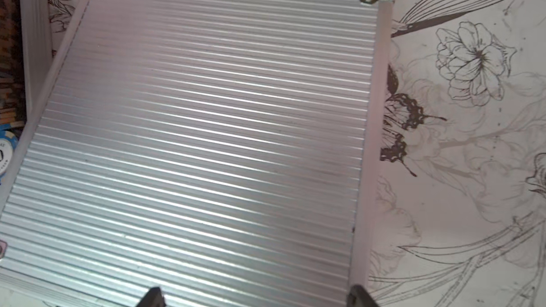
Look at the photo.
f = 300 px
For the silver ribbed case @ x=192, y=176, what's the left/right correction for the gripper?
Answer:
left by 3.7 cm
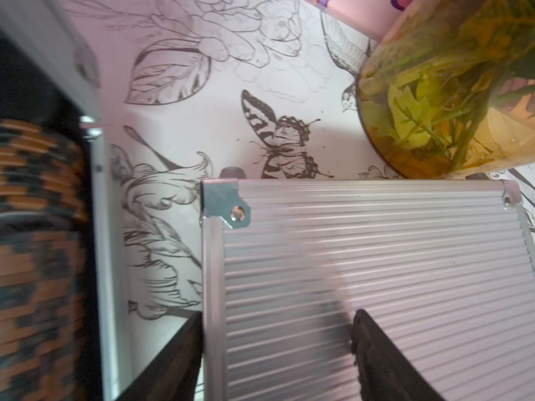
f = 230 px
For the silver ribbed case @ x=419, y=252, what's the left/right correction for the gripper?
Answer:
right by 7.2 cm
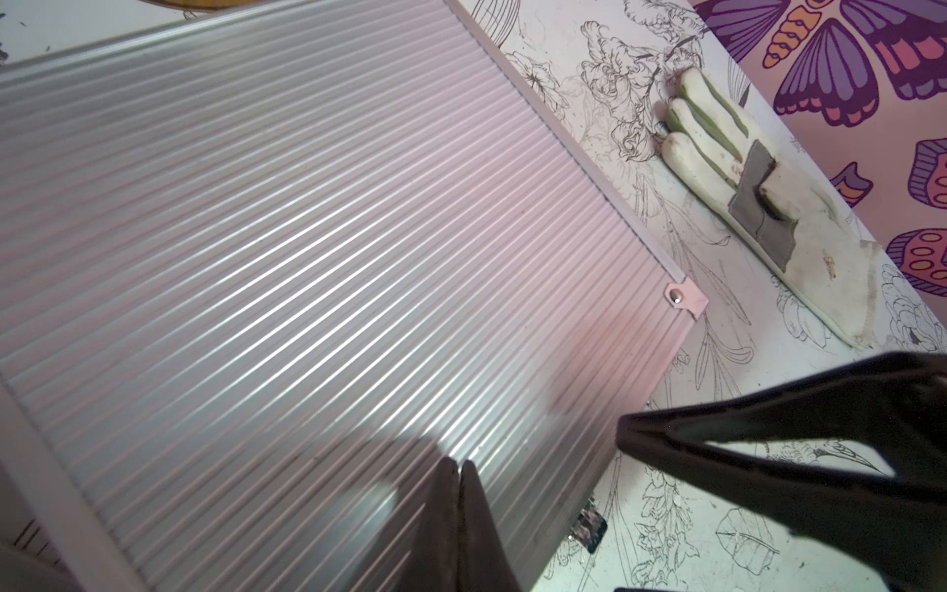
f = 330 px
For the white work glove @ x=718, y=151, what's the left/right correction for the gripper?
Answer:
right by 22.9 cm
